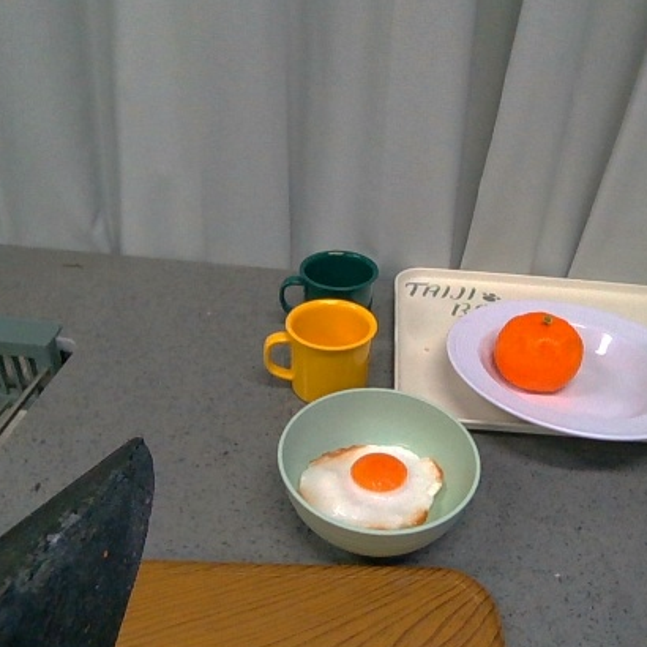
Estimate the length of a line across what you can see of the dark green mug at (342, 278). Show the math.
Actual span: about 9.2 cm
Opposite edges: (283, 282), (378, 277)
Span in the image = sqrt((378 - 283)^2 + (282 - 277)^2) = 95 px
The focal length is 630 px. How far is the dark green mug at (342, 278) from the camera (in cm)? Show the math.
Distance = focal length * actual span / span in the image = 630 * 9.2 / 95 = 61.0 cm
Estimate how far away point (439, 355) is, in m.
0.618
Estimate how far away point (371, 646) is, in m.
0.350
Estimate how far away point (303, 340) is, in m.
0.508
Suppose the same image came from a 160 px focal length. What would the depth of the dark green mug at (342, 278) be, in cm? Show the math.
Distance = focal length * actual span / span in the image = 160 * 9.2 / 95 = 15.5 cm
